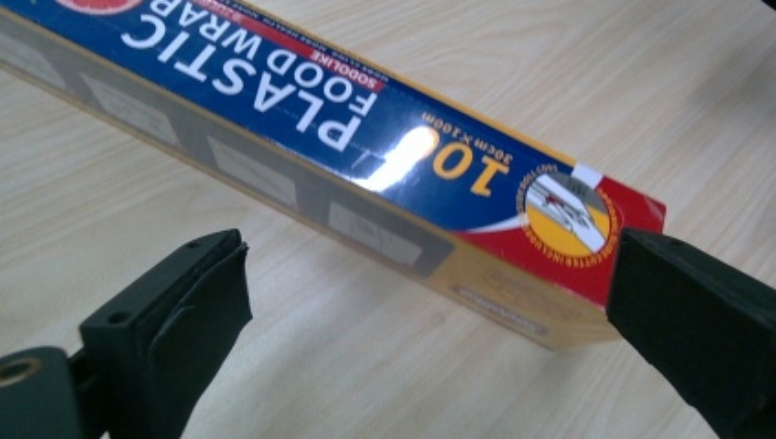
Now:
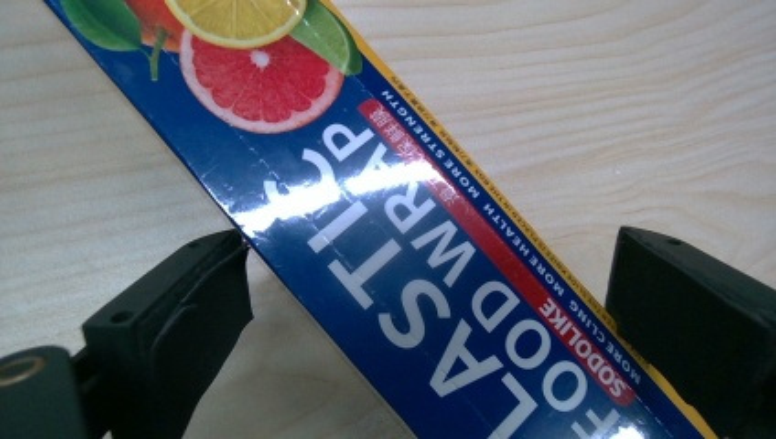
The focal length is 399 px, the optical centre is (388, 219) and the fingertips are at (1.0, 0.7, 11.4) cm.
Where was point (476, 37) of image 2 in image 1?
out of view
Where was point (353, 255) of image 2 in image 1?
[187, 57]
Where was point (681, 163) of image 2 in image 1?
[459, 23]
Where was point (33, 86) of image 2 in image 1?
out of view
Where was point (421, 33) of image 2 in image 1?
out of view
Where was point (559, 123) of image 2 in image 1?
[359, 21]
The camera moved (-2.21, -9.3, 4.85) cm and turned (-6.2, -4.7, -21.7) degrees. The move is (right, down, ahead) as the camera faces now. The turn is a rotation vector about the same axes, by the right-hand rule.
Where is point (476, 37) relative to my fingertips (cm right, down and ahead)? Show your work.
Same point in image 1: out of view, so can't triangulate
Estimated depth ≈ 16.7 cm
Right of the camera = (x - centre x) * depth / focal length = (476 - 388) * 16.7 / 399 = 3.7 cm
Down from the camera = (y - centre y) * depth / focal length = (37 - 219) * 16.7 / 399 = -7.6 cm
From the fingertips = (right, down, depth) - fingertips = (3.7, -7.6, 16.7) - (1.0, 0.7, 11.4) = (2.7, -8.3, 5.3) cm
Is that point where the fingertips would close? no
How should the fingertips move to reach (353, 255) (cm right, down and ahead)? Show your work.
Same point in image 1: (187, 57)
Lens distortion: small
Corrected for the turn = (187, 57) rotated by (6.2, 4.7, 21.7) degrees = (298, -49)
Disparity in y = -49 - 255 = -304 px
Pixels from centre = -49 - 219 = -268 px
Depth = (focal length * move down - pixels from centre * move ahead) / disparity = (399 * (-9.3) - (-268) * 4.85) / (-304) = (-3710.7 - (-1299.8)) / (-304) = -2410.9 / (-304) = 7.9 cm
Right of the camera = (x - centre x) * depth / focal length = (353 - 388) * 7.9 / 399 = -0.7 cm
Down from the camera = (y - centre y) * depth / focal length = (255 - 219) * 7.9 / 399 = 0.7 cm
From the fingertips = (right, down, depth) - fingertips = (-0.7, 0.7, 7.9) - (1.0, 0.7, 11.4) = (-1.7, 0.0, -3.5) cm
Is that point where the fingertips would close? maybe
